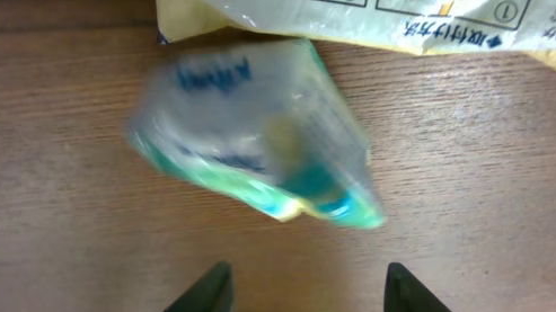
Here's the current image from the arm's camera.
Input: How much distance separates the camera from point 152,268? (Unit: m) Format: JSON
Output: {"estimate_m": 0.206}
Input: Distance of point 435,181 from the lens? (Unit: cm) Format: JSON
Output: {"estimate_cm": 16.9}
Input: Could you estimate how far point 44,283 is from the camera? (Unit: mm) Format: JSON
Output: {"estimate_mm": 211}
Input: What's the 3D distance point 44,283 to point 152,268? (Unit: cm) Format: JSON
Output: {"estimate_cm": 6.1}
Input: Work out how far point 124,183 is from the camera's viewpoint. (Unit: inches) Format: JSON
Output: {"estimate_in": 6.5}
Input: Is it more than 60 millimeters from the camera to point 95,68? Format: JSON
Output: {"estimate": true}
